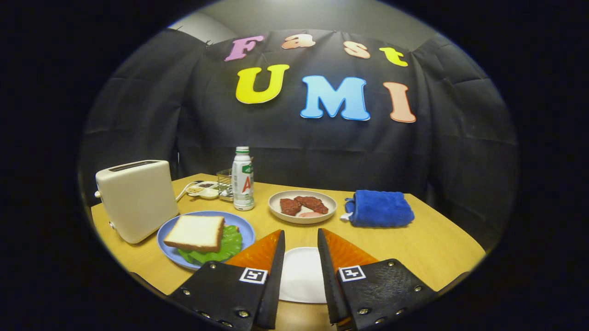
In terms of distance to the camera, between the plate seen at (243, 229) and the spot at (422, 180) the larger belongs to the spot at (422, 180).
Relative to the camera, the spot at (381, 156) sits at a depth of 65.6 cm.
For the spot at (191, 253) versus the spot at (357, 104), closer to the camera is the spot at (191, 253).
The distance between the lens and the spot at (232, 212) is 38.5 cm.
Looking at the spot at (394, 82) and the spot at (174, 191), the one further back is the spot at (394, 82).
